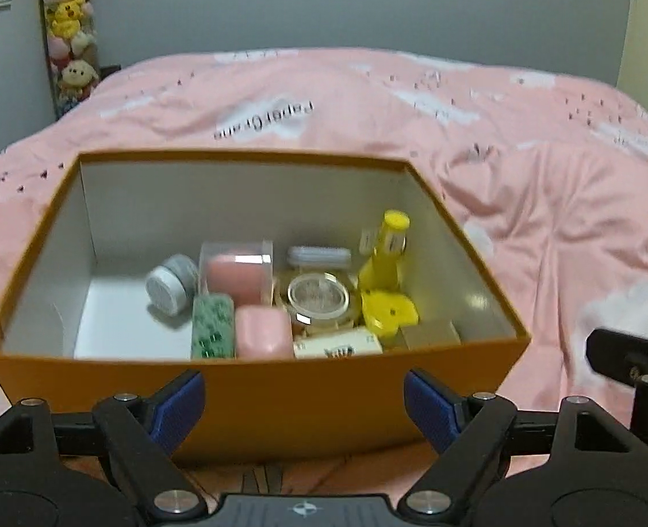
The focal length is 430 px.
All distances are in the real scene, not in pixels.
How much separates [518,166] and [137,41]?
205.4 centimetres

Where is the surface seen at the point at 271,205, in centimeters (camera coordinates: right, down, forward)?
(-4.7, -5.2, 37.8)

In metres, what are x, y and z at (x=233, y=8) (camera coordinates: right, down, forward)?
(-0.427, -1.242, 1.799)

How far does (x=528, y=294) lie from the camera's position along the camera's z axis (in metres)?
0.387

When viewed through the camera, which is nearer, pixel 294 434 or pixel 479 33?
pixel 294 434

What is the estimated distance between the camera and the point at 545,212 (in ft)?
1.444

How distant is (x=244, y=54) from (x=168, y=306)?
1127 mm

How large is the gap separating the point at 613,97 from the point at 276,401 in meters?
1.269

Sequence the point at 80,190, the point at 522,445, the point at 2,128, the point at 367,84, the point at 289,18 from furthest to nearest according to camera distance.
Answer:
the point at 289,18, the point at 2,128, the point at 367,84, the point at 80,190, the point at 522,445

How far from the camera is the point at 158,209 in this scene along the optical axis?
0.355 metres

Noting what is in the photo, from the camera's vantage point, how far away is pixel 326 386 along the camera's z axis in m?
0.204

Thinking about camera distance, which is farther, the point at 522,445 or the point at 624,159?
the point at 624,159

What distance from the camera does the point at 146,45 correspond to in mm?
1847

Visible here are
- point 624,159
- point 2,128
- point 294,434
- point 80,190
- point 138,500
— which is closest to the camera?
point 138,500

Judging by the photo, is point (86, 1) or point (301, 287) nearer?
point (301, 287)

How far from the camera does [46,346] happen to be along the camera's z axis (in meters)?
0.229

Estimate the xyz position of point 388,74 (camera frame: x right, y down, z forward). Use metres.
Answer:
(0.169, -0.480, 1.013)

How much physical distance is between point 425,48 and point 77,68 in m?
1.767

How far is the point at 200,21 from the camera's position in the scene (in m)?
1.813

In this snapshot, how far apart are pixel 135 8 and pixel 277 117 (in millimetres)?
1702

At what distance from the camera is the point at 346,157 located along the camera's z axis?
36.2 centimetres

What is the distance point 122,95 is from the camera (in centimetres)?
87.2

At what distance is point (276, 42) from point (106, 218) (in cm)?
189.4
